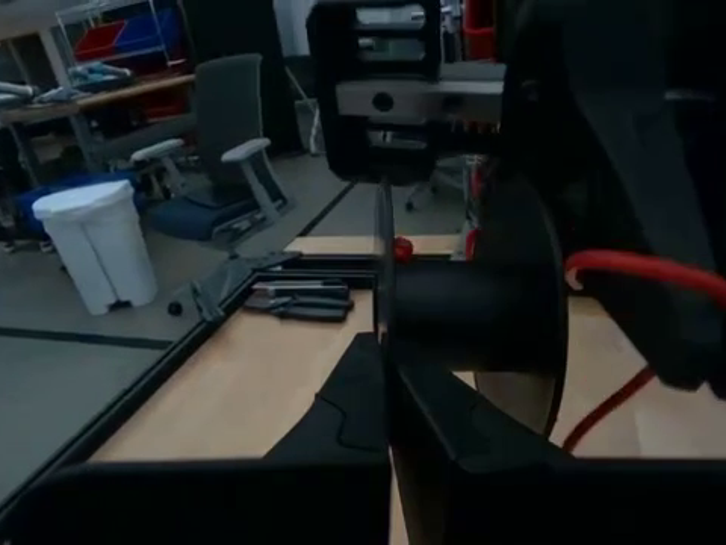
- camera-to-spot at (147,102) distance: 362.4 cm
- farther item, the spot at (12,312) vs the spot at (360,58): the spot at (12,312)
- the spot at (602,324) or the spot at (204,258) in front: the spot at (602,324)
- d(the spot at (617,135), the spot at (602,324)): 48.8 cm
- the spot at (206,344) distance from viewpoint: 61.2 cm
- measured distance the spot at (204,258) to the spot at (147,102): 155.7 cm
